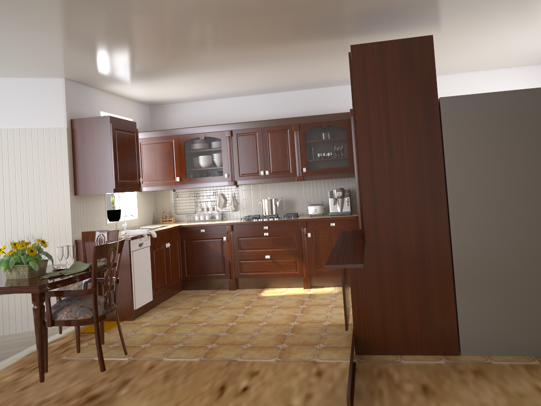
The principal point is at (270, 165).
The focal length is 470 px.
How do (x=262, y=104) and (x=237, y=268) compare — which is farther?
(x=262, y=104)

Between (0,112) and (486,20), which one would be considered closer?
(486,20)

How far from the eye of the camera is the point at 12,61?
4.03 meters

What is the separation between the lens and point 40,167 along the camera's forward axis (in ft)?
15.0

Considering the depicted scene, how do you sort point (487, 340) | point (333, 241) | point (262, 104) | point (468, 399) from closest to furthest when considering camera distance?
point (468, 399)
point (487, 340)
point (333, 241)
point (262, 104)

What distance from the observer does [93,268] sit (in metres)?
2.78

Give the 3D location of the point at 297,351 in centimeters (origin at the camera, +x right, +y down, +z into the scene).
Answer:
(20, 136, 343)

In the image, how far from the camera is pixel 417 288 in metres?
3.20

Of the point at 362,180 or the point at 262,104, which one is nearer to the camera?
the point at 362,180

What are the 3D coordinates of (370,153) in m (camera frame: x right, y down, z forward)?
(0.71, -0.08, 3.29)

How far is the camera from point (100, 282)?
3133 mm

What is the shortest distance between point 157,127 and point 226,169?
1.38 meters

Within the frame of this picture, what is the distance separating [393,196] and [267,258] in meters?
2.61

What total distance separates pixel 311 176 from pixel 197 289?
1.98 metres

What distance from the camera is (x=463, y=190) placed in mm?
3164

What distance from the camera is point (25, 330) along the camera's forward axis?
4.45m

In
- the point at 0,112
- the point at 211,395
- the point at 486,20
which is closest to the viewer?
the point at 211,395

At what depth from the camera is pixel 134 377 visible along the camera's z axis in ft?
10.4

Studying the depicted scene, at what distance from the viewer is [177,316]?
4583 mm

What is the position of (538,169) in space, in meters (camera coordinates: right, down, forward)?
(1.76, 0.03, 3.07)

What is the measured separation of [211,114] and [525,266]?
14.3ft

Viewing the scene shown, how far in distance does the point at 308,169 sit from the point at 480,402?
134 inches

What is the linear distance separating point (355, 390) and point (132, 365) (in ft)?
5.39
